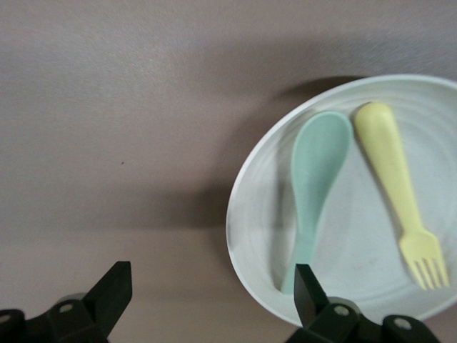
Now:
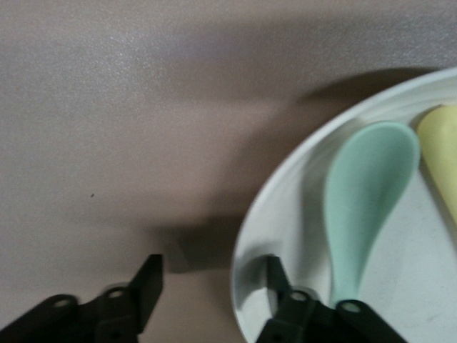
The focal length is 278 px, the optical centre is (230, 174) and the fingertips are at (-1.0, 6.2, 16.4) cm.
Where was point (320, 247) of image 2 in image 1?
[290, 205]
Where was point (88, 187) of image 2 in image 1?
[120, 157]
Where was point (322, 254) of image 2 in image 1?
[291, 210]
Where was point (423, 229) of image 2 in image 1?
[363, 191]
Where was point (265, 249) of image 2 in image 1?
[250, 205]
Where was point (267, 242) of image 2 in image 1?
[252, 201]
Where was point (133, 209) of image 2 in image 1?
[152, 176]
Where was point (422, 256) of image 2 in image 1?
[363, 212]
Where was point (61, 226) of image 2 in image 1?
[96, 187]
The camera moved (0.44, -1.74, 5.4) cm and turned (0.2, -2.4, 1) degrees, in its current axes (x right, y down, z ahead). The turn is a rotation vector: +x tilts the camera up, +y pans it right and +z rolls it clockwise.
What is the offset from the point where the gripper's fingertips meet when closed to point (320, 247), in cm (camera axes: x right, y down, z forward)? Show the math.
Same point in image 1: (290, 205)
Lens distortion: small
With the camera's turn undone = (290, 205) rotated by (-0.2, 2.4, -1) degrees = (303, 205)
Parallax in y = 205 − 247 = -42 px
Pixels from centre = 205 − 174 = 31 px
Depth = (focal length × move down − pixels from centre × move ahead) / parallax = (278 × (-1.74) − 31 × 5.4) / (-42) = (-483.72 − 167.4) / (-42) = -651.12 / (-42) = 15.5 cm
Right of the camera = (x − centre x) × depth / focal length = (320 − 230) × 15.5 / 278 = 5.0 cm
Down from the camera = (y − centre y) × depth / focal length = (247 − 174) × 15.5 / 278 = 4.1 cm
From the fingertips = (right, down, depth) − fingertips = (5.0, 4.1, 15.5) − (-1.0, 6.2, 16.4) = (6.0, -2.1, -0.9) cm
Is that point where the fingertips would close? no
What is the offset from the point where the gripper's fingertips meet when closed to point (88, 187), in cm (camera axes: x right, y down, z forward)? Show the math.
Same point in image 1: (120, 157)
Lens distortion: small
With the camera's turn undone = (120, 157) rotated by (-0.2, 2.4, -1) degrees = (133, 160)
Parallax in x = 133 − 88 = 45 px
Pixels from centre = 133 − 230 = -97 px
Depth = (focal length × move right − pixels from centre × move ahead) / parallax = (278 × 0.44 − (-97) × 5.4) / 45 = (122.32 − (-523.8)) / 45 = 646.12 / 45 = 14.4 cm
Right of the camera = (x − centre x) × depth / focal length = (88 − 230) × 14.4 / 278 = -7.4 cm
Down from the camera = (y − centre y) × depth / focal length = (187 − 174) × 14.4 / 278 = 0.7 cm
From the fingertips = (right, down, depth) − fingertips = (-7.4, 0.7, 14.4) − (-1.0, 6.2, 16.4) = (-6.4, -5.5, -2.0) cm
Is that point where the fingertips would close? no
